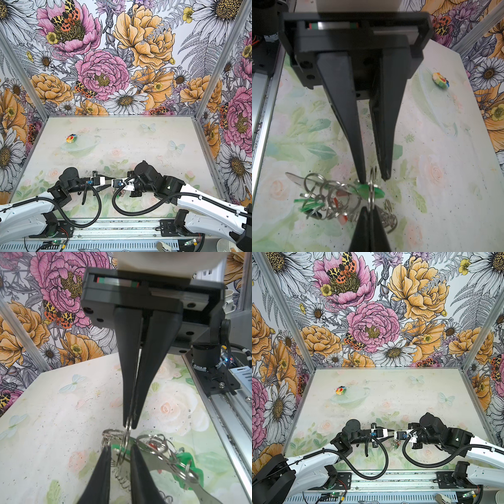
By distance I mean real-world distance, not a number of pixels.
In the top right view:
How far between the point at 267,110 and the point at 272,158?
8.4 cm

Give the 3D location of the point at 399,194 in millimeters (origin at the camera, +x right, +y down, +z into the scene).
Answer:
(46, 141, 303)

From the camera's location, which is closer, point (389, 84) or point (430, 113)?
point (389, 84)

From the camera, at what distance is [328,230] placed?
0.718ft

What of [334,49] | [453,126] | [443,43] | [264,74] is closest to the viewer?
[334,49]

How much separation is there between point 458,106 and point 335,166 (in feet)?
1.636

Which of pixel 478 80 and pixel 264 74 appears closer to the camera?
pixel 264 74

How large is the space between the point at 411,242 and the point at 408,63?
317 millimetres

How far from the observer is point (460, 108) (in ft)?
1.819

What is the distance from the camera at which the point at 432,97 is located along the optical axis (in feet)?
1.634

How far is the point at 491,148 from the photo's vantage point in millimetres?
552

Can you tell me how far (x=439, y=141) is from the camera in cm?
42.9

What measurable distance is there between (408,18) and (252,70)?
301 millimetres

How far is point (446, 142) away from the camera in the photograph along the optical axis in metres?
0.444

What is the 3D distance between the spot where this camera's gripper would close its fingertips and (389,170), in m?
0.031

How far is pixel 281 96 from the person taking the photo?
0.869 ft

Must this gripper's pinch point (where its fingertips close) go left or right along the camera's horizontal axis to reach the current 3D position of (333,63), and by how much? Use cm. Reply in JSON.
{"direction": "left", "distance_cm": 2.0}

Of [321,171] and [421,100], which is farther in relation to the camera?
[421,100]

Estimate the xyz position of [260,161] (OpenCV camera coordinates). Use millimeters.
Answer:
(-191, 54, 213)

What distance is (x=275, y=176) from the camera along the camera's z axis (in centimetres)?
21.3

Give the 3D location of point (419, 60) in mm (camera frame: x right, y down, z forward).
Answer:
(33, -50, 121)

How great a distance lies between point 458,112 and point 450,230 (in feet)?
1.188

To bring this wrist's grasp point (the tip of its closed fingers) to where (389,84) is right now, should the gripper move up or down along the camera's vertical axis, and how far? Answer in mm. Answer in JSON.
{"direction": "up", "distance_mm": 81}

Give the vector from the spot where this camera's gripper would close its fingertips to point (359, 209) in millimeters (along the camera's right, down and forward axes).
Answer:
(-19, 50, 91)

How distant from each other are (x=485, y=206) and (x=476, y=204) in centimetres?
3.8

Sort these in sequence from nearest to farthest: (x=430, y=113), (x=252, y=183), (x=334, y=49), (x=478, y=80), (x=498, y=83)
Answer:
(x=334, y=49) < (x=252, y=183) < (x=430, y=113) < (x=498, y=83) < (x=478, y=80)

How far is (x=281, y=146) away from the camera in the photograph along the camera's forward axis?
0.233 m
